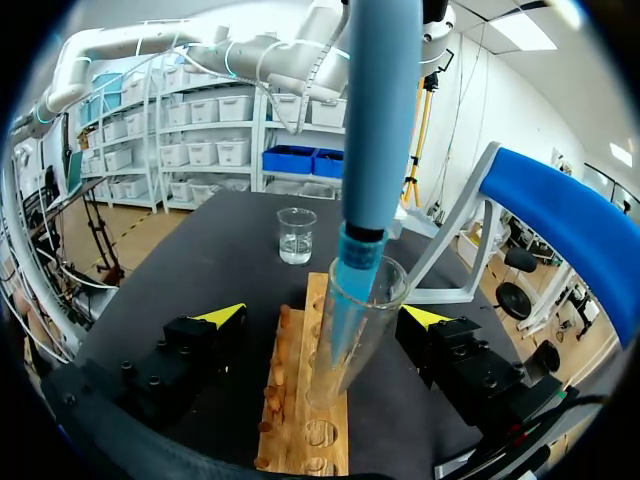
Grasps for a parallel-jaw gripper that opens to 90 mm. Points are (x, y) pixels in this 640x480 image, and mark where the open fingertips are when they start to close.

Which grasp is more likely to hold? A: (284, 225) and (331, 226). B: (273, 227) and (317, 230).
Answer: B

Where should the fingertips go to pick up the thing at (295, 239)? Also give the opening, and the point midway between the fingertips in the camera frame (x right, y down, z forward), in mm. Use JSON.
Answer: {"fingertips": [[270, 230], [320, 232]], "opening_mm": 87, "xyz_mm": [-50, -4, 365]}

